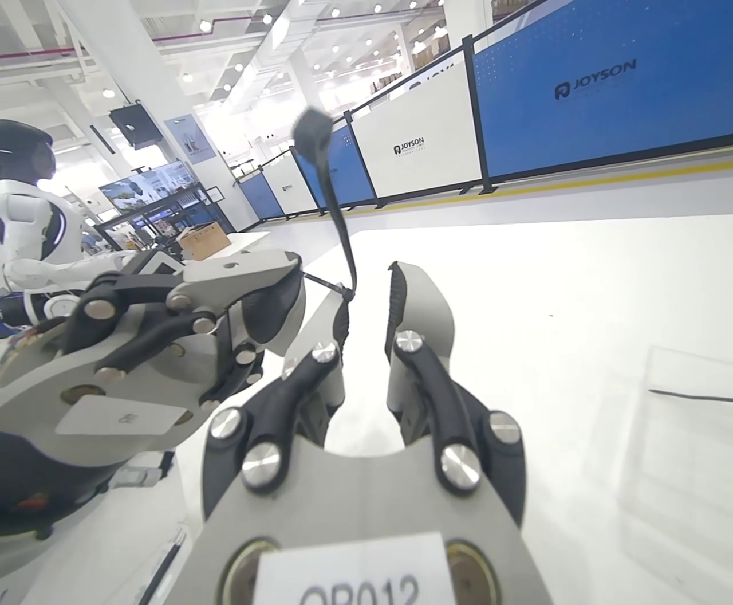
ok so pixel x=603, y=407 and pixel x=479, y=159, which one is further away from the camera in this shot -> It would be pixel x=479, y=159.
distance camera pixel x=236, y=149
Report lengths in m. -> I'd say 4.84 metres.
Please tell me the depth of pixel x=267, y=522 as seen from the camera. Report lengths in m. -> Roughly 0.05 metres from the viewpoint.
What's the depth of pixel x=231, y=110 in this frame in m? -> Looks like 5.08 metres.
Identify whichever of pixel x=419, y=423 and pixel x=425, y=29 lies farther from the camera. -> Pixel x=425, y=29 is deeper.
